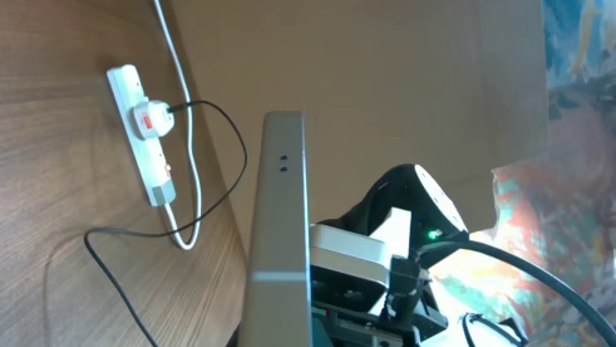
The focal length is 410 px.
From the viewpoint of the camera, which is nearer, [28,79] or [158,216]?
[28,79]

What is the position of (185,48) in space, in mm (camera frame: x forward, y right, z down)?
(907, -276, -279)

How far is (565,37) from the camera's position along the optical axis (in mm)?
2443

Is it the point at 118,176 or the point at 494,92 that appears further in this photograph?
the point at 494,92

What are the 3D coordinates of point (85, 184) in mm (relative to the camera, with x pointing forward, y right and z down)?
(435, -247, 12)

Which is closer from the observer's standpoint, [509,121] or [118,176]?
[118,176]

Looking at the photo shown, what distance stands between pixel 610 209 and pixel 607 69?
0.887 meters

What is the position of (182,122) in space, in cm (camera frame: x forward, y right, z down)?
(79.1, -24.7, -9.9)

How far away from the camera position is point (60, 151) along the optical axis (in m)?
0.404

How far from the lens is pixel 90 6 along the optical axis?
21.10 inches

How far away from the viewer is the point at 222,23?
2.946 feet

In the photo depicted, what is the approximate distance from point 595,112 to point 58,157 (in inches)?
115.04

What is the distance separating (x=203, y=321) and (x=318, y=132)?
496 mm

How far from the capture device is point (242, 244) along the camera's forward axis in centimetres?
105.3

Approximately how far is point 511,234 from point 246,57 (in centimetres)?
247.1

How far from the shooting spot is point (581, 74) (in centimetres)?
248.6

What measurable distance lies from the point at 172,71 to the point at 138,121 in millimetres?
300

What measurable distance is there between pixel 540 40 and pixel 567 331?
2.895 m

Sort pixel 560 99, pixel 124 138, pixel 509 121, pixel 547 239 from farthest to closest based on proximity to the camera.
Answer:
pixel 547 239, pixel 560 99, pixel 509 121, pixel 124 138

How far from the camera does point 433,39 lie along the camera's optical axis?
932 mm

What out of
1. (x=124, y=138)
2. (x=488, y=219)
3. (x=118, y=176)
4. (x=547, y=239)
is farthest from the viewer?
(x=547, y=239)

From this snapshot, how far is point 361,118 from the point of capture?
3.163ft

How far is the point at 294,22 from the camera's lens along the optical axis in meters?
0.904
